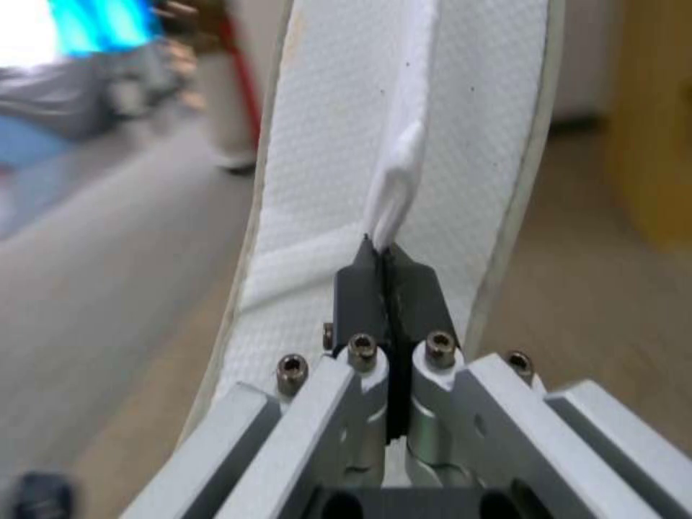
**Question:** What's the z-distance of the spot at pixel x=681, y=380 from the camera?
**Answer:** 50.5 cm

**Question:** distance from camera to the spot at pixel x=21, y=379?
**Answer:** 104.6 cm

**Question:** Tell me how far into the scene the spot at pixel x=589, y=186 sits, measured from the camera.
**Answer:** 90.0 cm

